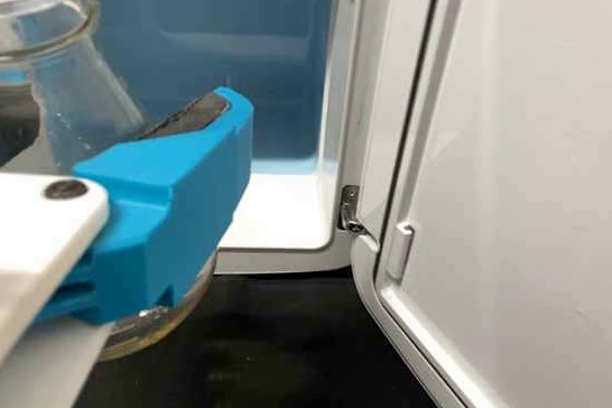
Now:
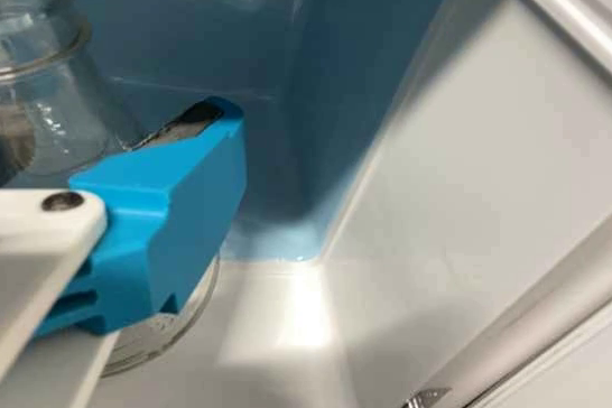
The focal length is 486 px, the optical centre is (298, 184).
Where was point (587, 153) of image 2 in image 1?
[347, 26]
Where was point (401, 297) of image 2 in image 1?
[332, 151]
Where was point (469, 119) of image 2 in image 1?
[336, 48]
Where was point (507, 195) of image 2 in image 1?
[341, 64]
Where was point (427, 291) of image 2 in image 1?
[335, 135]
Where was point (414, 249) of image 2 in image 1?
[332, 123]
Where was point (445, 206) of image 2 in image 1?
[335, 91]
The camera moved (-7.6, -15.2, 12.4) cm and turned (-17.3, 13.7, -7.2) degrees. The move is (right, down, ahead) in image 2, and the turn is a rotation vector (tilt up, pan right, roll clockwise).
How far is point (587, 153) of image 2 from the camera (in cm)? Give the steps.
Match in image 1: (347, 26)
Lens distortion: small
Corrected for the turn = (347, 26) rotated by (17.3, -13.7, 7.2) degrees = (261, -159)
Parallax in x = 261 - 587 = -326 px
Pixels from centre = 261 - 298 = -37 px
Depth = (focal length · move right - pixels from centre · move ahead) / parallax = (486 · (-7.6) - (-37) · 12.4) / (-326) = (-3693.6 - (-458.8)) / (-326) = -3234.8 / (-326) = 9.9 cm
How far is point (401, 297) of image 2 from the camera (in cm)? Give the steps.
Match in image 1: (332, 151)
Lens distortion: small
Corrected for the turn = (332, 151) rotated by (17.3, -13.7, 7.2) degrees = (227, -9)
Parallax in y = -9 - 297 = -306 px
Pixels from centre = -9 - 184 = -193 px
Depth = (focal length · move down - pixels from centre · move ahead) / parallax = (486 · (-15.2) - (-193) · 12.4) / (-306) = (-7387.2 - (-2393.2)) / (-306) = -4994 / (-306) = 16.3 cm
